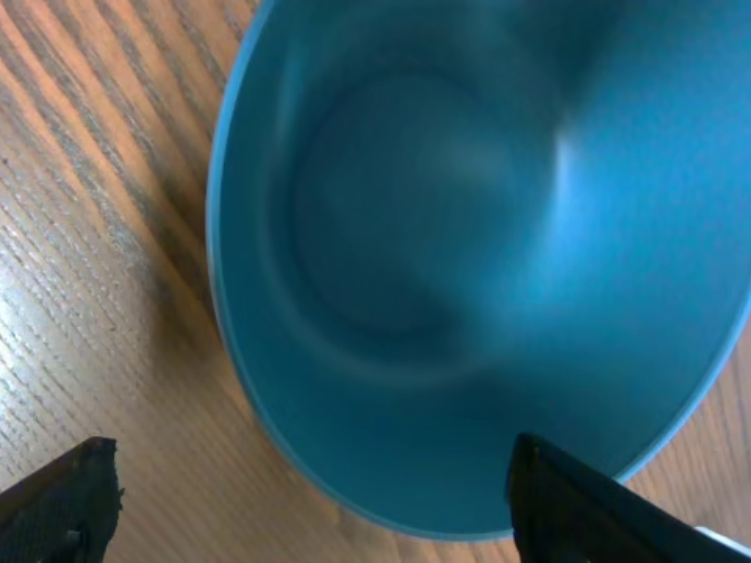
Q1. Along the approach axis only, how far from the fingertips to the bowl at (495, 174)? Give it in inches. Just the number.
A1. 4.6

Q2. what correction lines the end effector up with the bowl? horizontal and vertical
Give it in inches. Just the number. Use signs: + is right and up.
A2. [+2.8, +1.0]

